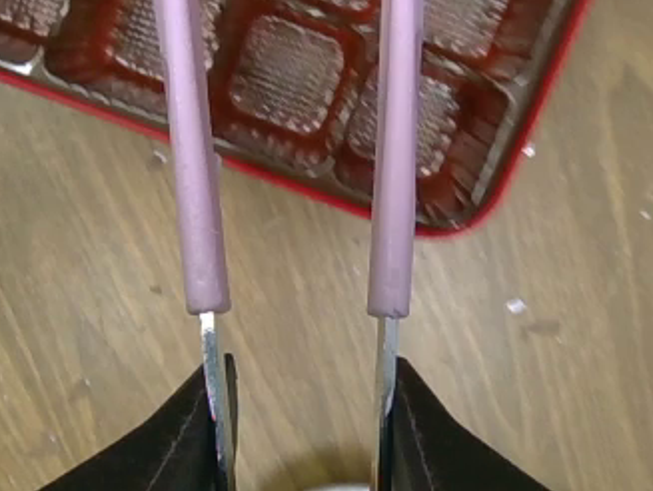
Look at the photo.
Need to know if the spot at pixel column 470, row 84 is further from the camera than the spot at pixel column 200, row 450. yes
Depth of the spot at pixel column 494, row 438 minus depth of the spot at pixel column 390, row 254, in cm? About 19 cm further away.
Find the distance between the spot at pixel column 14, row 220 and the camera. Answer in cm. The camera is 28 cm from the spot at pixel column 14, row 220.
Which is closer to the camera if you compare the spot at pixel column 456, row 6 and the spot at pixel column 532, row 468? The spot at pixel column 456, row 6 is nearer.
Estimate the distance that separates the spot at pixel column 456, row 6 and the spot at pixel column 470, row 84. Answer in cm. Estimated: 3 cm.
Estimate how far the spot at pixel column 494, row 438 lies from the spot at pixel column 532, row 468 in the physical scene. Answer in cm. Approximately 2 cm.
